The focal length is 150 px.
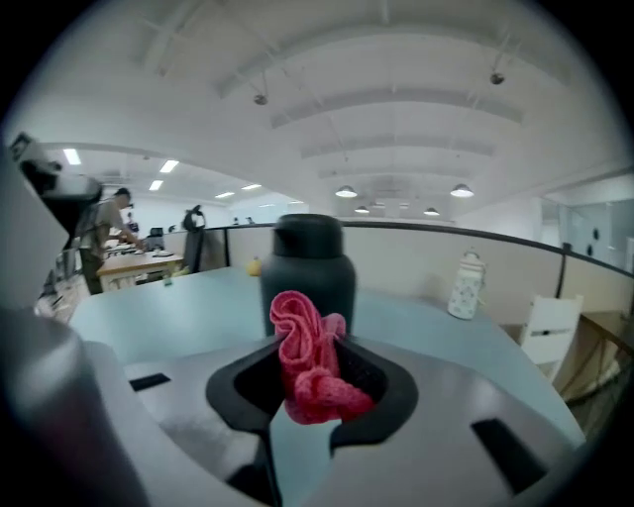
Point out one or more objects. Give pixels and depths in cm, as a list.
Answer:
- crumpled pink cloth (312, 365): 7.6 cm
- squat dark kettle (309, 270): 15.3 cm

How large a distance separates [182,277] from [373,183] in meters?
6.06

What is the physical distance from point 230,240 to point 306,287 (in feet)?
2.96

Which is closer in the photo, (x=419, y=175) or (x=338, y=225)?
(x=338, y=225)

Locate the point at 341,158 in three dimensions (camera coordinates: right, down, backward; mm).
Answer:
(729, -2993, -3995)

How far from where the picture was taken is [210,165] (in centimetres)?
198.2

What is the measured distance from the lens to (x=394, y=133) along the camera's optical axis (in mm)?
2770

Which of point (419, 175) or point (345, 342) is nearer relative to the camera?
point (345, 342)

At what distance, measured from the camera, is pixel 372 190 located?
551.3cm

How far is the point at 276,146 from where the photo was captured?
310.2 centimetres

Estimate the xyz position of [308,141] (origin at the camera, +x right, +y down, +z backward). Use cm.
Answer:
(-22.6, -314.4, -341.2)

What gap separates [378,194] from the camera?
544.3cm

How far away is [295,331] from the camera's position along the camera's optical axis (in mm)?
86

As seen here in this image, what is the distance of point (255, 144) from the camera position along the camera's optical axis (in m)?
2.57

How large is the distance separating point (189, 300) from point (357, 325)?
1.594 ft

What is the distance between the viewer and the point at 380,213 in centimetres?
565.8

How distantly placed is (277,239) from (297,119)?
3868 millimetres

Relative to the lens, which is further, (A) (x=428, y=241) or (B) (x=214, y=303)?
(A) (x=428, y=241)
